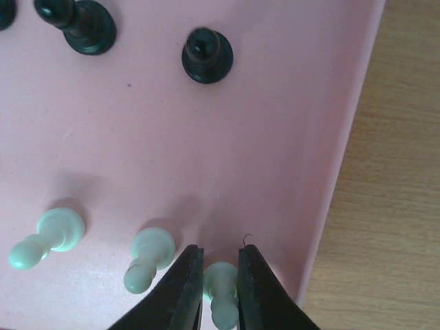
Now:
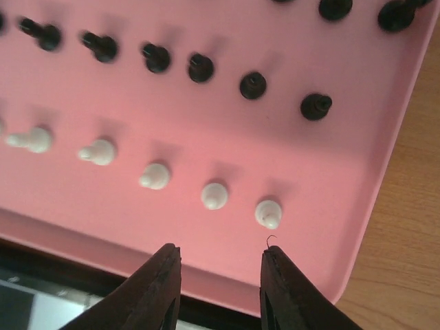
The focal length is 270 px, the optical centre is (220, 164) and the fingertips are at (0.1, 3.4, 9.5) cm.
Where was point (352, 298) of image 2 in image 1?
out of view
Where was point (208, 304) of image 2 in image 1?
out of view
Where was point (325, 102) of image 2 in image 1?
[204, 43]
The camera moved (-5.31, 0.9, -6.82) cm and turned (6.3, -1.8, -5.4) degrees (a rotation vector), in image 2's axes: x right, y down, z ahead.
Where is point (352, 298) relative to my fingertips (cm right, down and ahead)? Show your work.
Same point in image 1: out of view, so can't triangulate
Estimated depth ≈ 16.7 cm
Right of the camera ≈ 8.3 cm
Down from the camera ≈ 8.4 cm
Offset = (right, down, depth) − fingertips = (8.3, 8.4, 16.7) − (0.1, 3.4, 9.5) = (8.2, 5.0, 7.2) cm
Is that point where the fingertips would close? no
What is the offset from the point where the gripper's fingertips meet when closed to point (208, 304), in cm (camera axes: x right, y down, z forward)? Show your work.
Same point in image 1: out of view, so can't triangulate
Estimated depth ≈ 16.8 cm
Right of the camera = (x − centre x) × depth ÷ focal length = (208 − 220) × 16.8 ÷ 270 = -0.7 cm
Down from the camera = (y − centre y) × depth ÷ focal length = (304 − 164) × 16.8 ÷ 270 = 8.7 cm
Offset = (right, down, depth) − fingertips = (-0.7, 8.7, 16.8) − (0.1, 3.4, 9.5) = (-0.8, 5.3, 7.3) cm
Is that point where the fingertips would close? no
